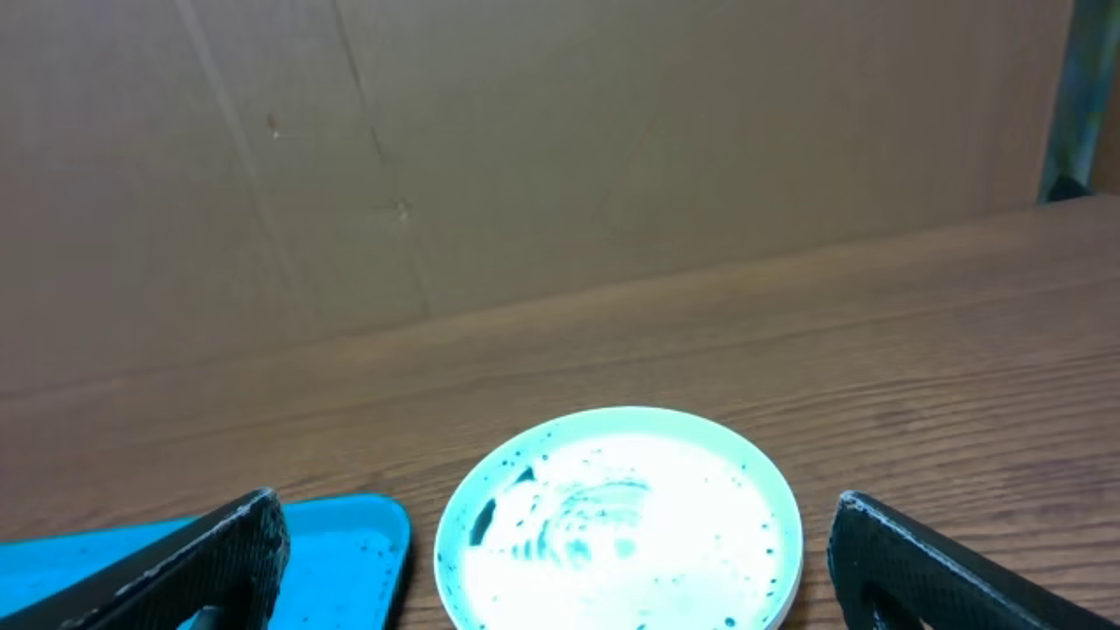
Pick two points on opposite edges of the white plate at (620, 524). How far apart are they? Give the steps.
Real span ≈ 18.8 cm
Opposite edges: (441, 518), (798, 518)
Span in the image = 798 − 441 = 357 px
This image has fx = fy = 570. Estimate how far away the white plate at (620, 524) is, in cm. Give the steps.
Distance = focal length × real span ÷ span in the image = 570 × 18.8 ÷ 357 = 30.0 cm
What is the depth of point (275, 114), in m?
0.554
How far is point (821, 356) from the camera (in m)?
0.431
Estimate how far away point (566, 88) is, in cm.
54.2
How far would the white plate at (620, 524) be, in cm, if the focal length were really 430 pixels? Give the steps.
Distance = focal length × real span ÷ span in the image = 430 × 18.8 ÷ 357 = 22.6 cm
